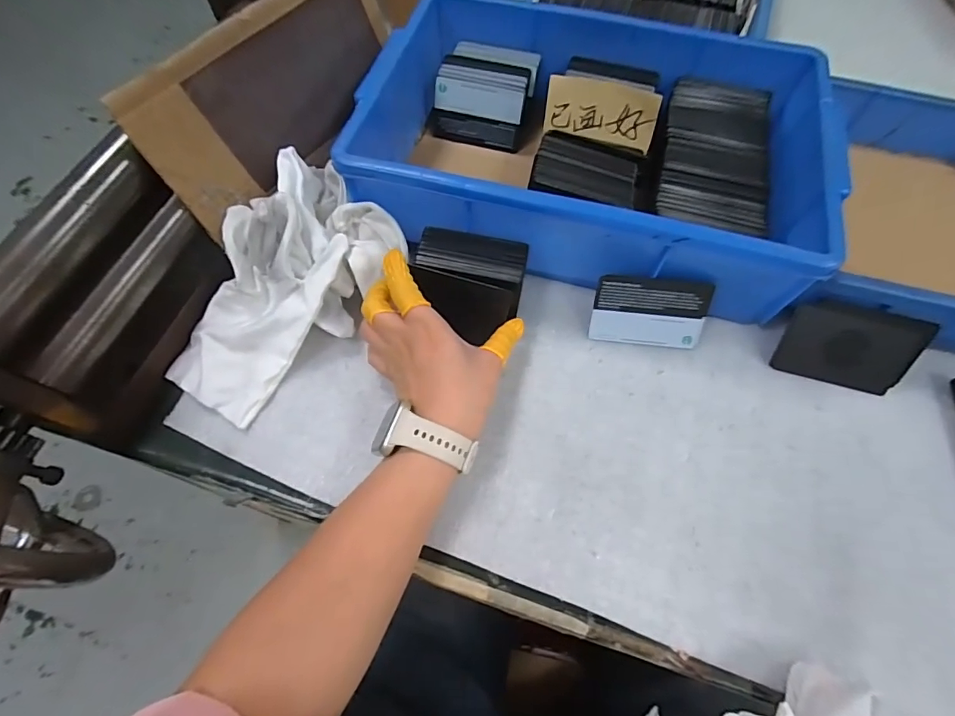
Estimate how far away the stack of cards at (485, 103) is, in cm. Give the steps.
Opposite edges: (492, 45), (472, 144)
Actual span ≈ 10.0 cm
Apparent span = √((492 - 472)² + (144 - 45)²) = 101 px
Focal length ≈ 480 px
Distance = focal length × actual span / apparent span = 480 × 10.0 / 101 = 47.5 cm
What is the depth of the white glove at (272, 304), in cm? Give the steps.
Opposite edges: (342, 176), (194, 398)
Actual span ≈ 21.1 cm
Apparent span = √((342 - 194)² + (398 - 176)²) = 267 px
Distance = focal length × actual span / apparent span = 480 × 21.1 / 267 = 37.9 cm
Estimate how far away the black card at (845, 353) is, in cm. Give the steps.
Opposite edges: (787, 323), (920, 356)
Actual span ≈ 10.7 cm
Apparent span = √((920 - 787)² + (356 - 323)²) = 137 px
Distance = focal length × actual span / apparent span = 480 × 10.7 / 137 = 37.5 cm
